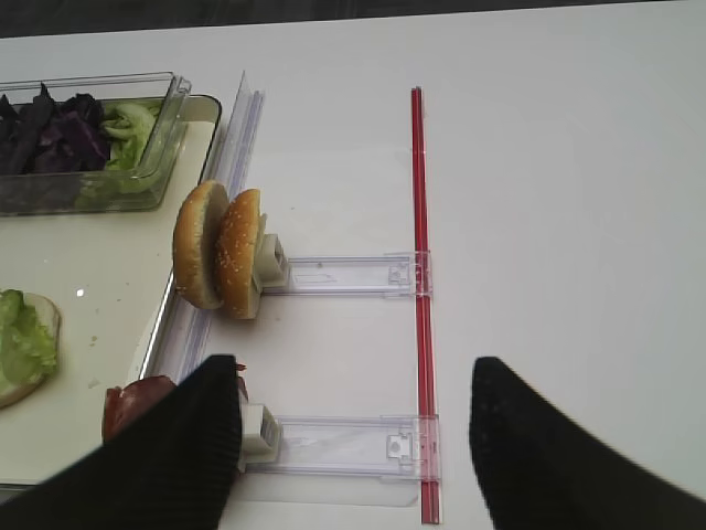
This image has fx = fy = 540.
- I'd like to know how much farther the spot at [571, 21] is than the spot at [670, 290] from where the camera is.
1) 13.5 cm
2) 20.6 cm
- 2
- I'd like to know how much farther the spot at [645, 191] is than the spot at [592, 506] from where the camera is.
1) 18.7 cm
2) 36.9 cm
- 2
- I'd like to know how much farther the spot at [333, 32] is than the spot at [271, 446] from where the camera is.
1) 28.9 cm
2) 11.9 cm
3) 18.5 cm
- 1
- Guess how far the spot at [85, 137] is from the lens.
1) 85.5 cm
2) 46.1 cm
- 2
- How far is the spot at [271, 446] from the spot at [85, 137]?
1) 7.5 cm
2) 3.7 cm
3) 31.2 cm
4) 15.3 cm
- 3
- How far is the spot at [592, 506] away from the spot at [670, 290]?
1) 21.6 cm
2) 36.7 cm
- 2
